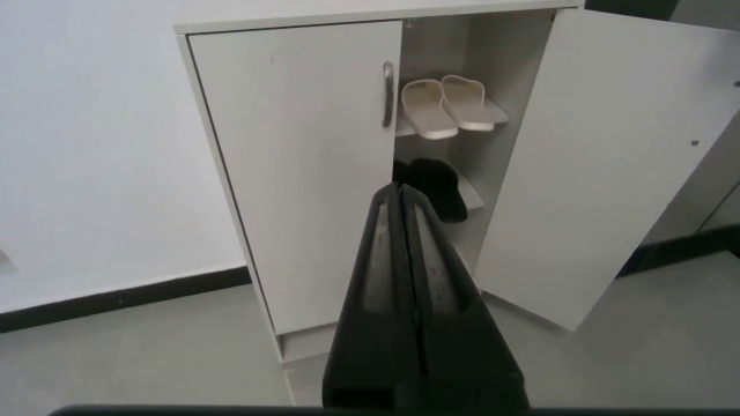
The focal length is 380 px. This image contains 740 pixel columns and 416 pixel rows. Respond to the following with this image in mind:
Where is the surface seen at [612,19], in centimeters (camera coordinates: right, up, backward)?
(34.9, 27.6, -52.7)

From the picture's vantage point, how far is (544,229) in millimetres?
786

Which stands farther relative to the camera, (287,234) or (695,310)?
(695,310)

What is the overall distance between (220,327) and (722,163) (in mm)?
1454

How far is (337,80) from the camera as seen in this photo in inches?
20.69

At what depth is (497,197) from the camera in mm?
800

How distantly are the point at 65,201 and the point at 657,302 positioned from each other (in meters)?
1.680

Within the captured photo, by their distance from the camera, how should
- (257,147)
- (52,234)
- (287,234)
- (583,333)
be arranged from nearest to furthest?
(257,147)
(287,234)
(52,234)
(583,333)

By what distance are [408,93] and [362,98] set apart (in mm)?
218

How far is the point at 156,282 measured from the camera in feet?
3.548

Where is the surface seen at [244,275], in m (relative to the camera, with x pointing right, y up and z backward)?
(-0.371, -0.191, -1.141)

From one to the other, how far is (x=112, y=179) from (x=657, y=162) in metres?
1.081

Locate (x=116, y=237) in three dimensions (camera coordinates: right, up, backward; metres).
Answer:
(-0.639, -0.063, -0.954)

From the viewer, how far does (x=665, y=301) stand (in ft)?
3.888

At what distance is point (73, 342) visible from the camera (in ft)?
3.380

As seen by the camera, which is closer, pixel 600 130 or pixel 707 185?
pixel 600 130

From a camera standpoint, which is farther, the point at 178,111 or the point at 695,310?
the point at 695,310

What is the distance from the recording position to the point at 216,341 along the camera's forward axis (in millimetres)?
1045

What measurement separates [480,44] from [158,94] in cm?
68.5

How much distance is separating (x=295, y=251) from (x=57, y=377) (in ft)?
2.602

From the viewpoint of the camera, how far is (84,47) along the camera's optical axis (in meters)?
0.687

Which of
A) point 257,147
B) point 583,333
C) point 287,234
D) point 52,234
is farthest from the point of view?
point 583,333

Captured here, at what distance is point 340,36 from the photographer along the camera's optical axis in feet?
1.604
